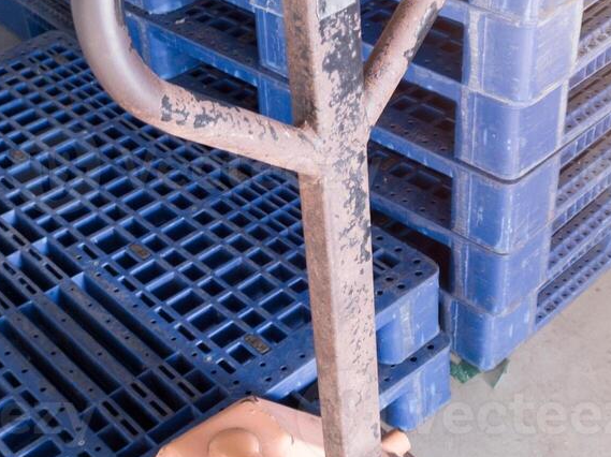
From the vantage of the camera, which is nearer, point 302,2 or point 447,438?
point 302,2

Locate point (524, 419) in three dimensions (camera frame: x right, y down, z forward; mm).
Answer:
(541, 472, 2565)

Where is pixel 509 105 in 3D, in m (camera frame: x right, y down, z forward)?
(0.42, -0.25, 2.10)

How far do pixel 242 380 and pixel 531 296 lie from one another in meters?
0.87

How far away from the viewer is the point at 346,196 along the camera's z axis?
1227 millimetres

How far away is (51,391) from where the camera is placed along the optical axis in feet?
6.71

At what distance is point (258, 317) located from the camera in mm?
2193

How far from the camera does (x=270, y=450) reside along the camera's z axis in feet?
5.64

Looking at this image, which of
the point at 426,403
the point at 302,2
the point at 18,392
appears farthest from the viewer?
the point at 426,403

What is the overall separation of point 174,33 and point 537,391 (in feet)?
4.26

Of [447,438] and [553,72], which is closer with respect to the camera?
[553,72]

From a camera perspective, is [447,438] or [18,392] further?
[447,438]

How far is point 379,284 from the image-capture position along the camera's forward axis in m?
2.23

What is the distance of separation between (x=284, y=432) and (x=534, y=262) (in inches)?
36.8

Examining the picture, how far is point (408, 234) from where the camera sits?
2.65 metres

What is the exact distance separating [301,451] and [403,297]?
0.52 meters

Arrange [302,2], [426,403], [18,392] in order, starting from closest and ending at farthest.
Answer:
[302,2] < [18,392] < [426,403]

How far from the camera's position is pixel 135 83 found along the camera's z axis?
0.95m

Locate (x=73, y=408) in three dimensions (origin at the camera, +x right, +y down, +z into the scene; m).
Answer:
(-0.44, 0.34, 2.01)

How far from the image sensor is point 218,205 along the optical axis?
2481 mm

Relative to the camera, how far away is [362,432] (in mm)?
1433

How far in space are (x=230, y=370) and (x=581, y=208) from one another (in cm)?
112

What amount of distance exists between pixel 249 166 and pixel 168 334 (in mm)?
605
